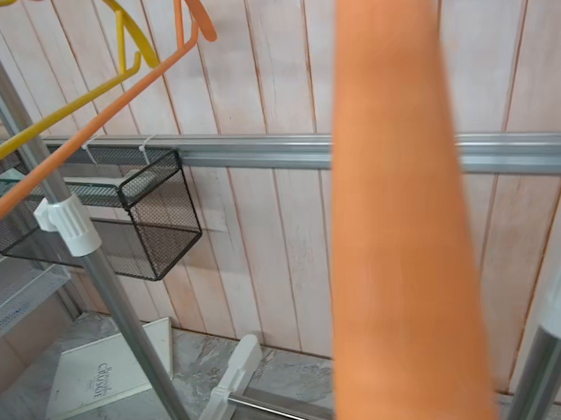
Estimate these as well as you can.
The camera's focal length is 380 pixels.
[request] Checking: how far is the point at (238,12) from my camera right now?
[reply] Around 48.1 cm.
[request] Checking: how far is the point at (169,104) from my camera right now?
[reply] Around 59.3 cm.
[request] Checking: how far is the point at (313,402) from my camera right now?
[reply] Around 58.7 cm.
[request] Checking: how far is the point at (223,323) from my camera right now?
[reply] Around 77.4 cm.
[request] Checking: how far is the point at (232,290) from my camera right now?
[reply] Around 71.7 cm.
